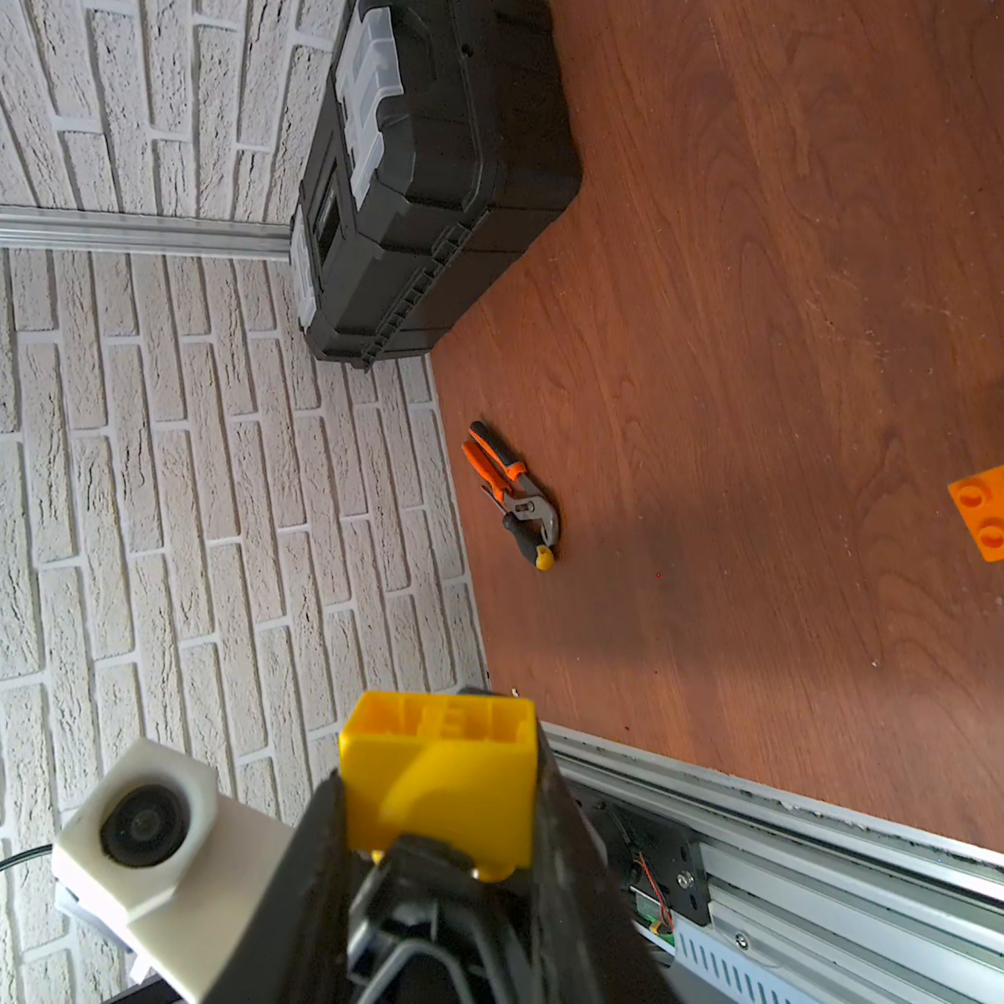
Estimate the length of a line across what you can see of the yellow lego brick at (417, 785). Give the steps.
Real size ≈ 3.0 cm
Edges: (342, 782), (534, 791)
Apparent size = √((534 − 342)² + (791 − 782)²) = 192 px
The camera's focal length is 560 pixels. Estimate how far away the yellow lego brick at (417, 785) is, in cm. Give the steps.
Depth = focal length × real size ÷ apparent size = 560 × 3.0 ÷ 192 = 8.8 cm
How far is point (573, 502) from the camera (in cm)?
56.5
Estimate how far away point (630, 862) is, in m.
0.512
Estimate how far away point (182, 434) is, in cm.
74.7
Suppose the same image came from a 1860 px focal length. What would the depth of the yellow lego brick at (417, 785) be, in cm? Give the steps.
Depth = focal length × real size ÷ apparent size = 1860 × 3.0 ÷ 192 = 29.1 cm
